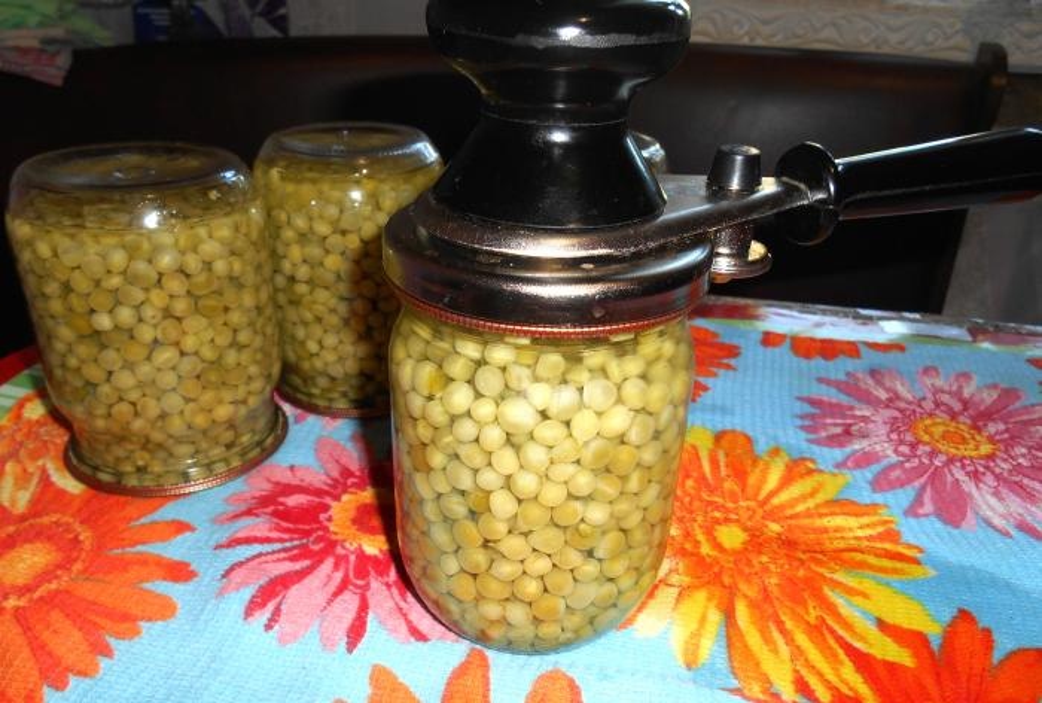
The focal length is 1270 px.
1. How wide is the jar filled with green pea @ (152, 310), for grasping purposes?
I'd estimate 84 millimetres.
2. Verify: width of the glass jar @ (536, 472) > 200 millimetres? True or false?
False
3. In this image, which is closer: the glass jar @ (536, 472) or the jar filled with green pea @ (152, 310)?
The glass jar is nearer.
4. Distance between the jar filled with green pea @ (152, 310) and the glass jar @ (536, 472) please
Roughly 160 millimetres in a straight line.
